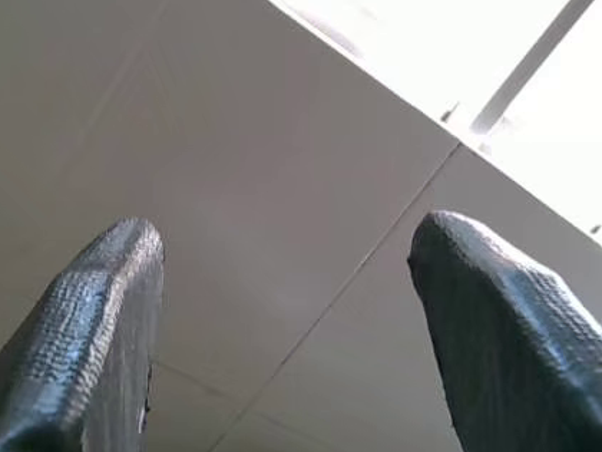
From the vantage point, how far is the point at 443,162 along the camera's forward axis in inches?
15.05

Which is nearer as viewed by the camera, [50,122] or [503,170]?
[50,122]

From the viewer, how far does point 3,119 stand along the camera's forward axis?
0.316 metres

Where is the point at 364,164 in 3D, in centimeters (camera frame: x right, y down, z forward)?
(3.9, -3.9, 37.1)

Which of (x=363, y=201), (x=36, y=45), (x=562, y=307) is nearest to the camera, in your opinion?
(x=562, y=307)

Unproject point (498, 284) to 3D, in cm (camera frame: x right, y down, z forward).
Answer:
(2.5, 0.7, 7.6)

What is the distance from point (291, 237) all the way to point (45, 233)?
0.511ft

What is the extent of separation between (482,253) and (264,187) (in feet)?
0.934

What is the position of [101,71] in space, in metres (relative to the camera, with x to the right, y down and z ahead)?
(-0.113, -0.088, 0.315)

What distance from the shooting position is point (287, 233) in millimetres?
378

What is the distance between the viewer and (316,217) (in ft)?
1.239

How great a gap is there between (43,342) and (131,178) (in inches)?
11.57

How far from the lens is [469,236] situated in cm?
9.0

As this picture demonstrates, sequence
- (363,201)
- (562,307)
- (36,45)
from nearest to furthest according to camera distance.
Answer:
(562,307)
(36,45)
(363,201)

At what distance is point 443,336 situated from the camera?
94 millimetres

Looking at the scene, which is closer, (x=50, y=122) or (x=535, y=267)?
(x=535, y=267)

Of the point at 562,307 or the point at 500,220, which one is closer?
the point at 562,307

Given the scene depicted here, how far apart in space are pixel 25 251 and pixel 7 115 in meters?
0.087

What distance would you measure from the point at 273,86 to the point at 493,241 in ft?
0.884

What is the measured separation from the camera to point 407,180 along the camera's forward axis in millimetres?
381

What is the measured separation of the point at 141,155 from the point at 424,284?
269 millimetres

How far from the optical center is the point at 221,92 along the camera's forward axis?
1.096 feet

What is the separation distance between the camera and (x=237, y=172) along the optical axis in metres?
0.356
